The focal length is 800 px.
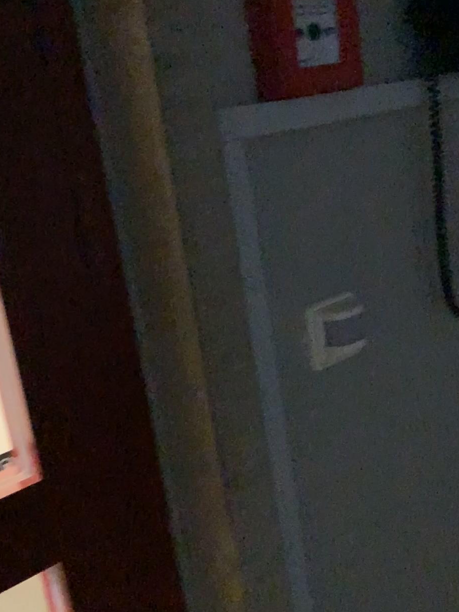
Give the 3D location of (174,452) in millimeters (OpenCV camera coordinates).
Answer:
(-59, 161, 877)

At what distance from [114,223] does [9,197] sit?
4.5 inches

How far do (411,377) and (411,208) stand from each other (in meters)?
0.23

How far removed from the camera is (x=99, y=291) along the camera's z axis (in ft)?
2.67

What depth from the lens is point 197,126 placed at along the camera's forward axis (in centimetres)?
78

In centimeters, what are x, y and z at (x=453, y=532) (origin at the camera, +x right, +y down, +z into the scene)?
(34, 35, 121)

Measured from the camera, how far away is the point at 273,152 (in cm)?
90

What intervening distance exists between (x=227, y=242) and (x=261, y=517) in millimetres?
312

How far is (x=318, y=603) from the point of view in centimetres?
101

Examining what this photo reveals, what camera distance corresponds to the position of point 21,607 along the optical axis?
8.23ft

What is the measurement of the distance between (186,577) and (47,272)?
1.28 ft

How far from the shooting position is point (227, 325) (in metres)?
0.83

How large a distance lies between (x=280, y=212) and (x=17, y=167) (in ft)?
1.00

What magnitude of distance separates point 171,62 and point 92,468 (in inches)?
16.2

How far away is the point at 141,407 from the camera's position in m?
0.86

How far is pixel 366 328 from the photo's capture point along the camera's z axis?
40.1 inches

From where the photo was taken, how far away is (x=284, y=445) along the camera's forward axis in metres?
0.93

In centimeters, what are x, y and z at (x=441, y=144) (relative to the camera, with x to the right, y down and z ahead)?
(29, -22, 108)
